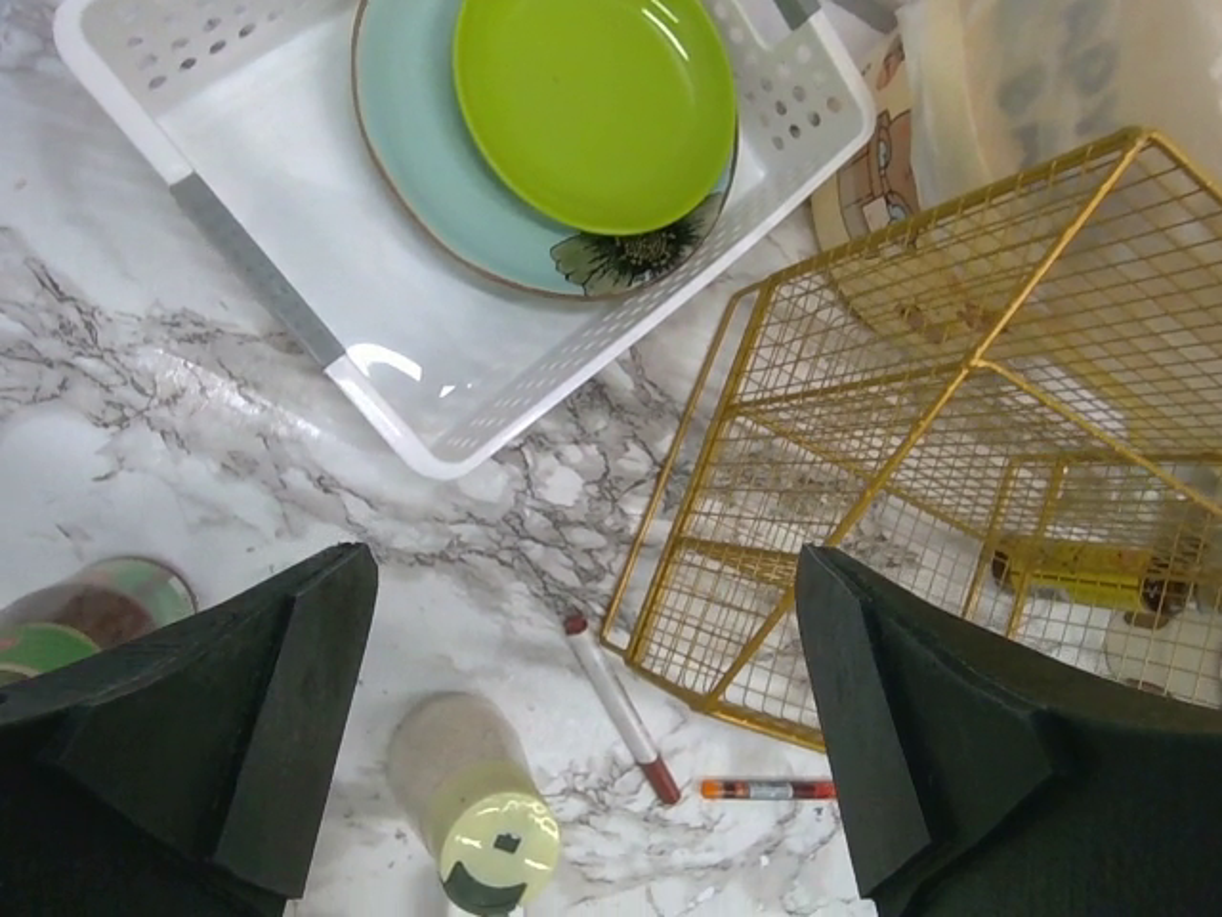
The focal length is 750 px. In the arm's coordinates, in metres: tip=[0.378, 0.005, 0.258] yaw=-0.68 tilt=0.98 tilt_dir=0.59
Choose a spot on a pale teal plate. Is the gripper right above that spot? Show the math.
Pale teal plate: at (409, 115)
Going straight down, the gripper lands at: (408, 523)
Gap right in the picture: about -0.005 m
Gap up in the picture: about 0.193 m
Picture right, in the arm's axes = (cos(yaw), sin(yaw)) = (cos(-0.68), sin(-0.68)) = (0.778, -0.629)
Picture up, in the arm's axes = (-sin(yaw), cos(yaw)) = (0.629, 0.778)
Move = gap right * picture right + gap up * picture up = -0.005 * (0.778, -0.629) + 0.193 * (0.629, 0.778) = (0.118, 0.153) m
Goal = tip + move = (0.378, 0.005) + (0.118, 0.153) = (0.496, 0.158) m
Length of the move = sqrt(0.118^2 + 0.153^2) = 0.193 m
Lined up (within 0.02 m)? 0.193 >= 0.02, so no
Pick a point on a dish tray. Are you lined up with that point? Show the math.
Dish tray: at (231, 90)
Going straight down, the gripper lands at: (408, 523)
Gap right in the picture: about -0.082 m
Gap up in the picture: about 0.199 m
Picture right, in the arm's axes = (cos(yaw), sin(yaw)) = (cos(-0.68), sin(-0.68)) = (0.778, -0.629)
Picture up, in the arm's axes = (-sin(yaw), cos(yaw)) = (0.629, 0.778)
Move = gap right * picture right + gap up * picture up = -0.082 * (0.778, -0.629) + 0.199 * (0.629, 0.778) = (0.061, 0.206) m
Goal = tip + move = (0.378, 0.005) + (0.061, 0.206) = (0.439, 0.211) m
Length of the move = sqrt(0.061^2 + 0.206^2) = 0.215 m
Lined up (within 0.02 m)? 0.215 >= 0.02, so no
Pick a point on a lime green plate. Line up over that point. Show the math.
Lime green plate: at (596, 104)
Going straight down, the gripper lands at: (408, 523)
Gap right in the picture: about 0.089 m
Gap up in the picture: about 0.216 m
Picture right, in the arm's axes = (cos(yaw), sin(yaw)) = (cos(-0.68), sin(-0.68)) = (0.778, -0.629)
Picture up, in the arm's axes = (-sin(yaw), cos(yaw)) = (0.629, 0.778)
Move = gap right * picture right + gap up * picture up = 0.089 * (0.778, -0.629) + 0.216 * (0.629, 0.778) = (0.205, 0.112) m
Goal = tip + move = (0.378, 0.005) + (0.205, 0.112) = (0.583, 0.117) m
Length of the move = sqrt(0.205^2 + 0.112^2) = 0.234 m
Already lined up (within 0.02 m)? 0.234 >= 0.02, so no
